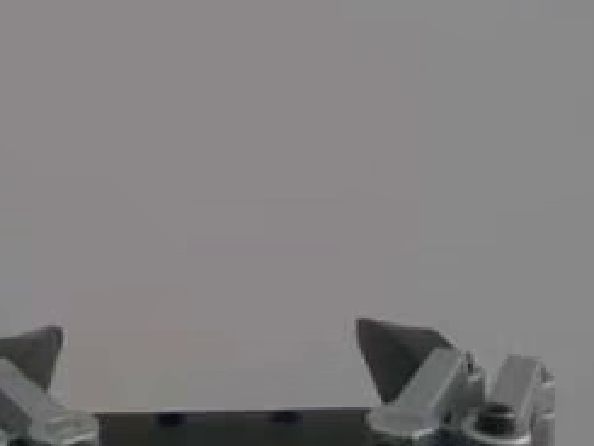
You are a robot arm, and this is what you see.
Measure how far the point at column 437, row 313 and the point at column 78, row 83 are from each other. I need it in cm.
23.9 cm
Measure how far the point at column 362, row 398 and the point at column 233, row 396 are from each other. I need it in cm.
6.8 cm
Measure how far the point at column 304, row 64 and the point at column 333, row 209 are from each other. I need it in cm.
8.7 cm
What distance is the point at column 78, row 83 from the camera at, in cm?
45.3 cm
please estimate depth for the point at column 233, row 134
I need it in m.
0.450 m
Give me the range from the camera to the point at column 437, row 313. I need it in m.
0.444 m
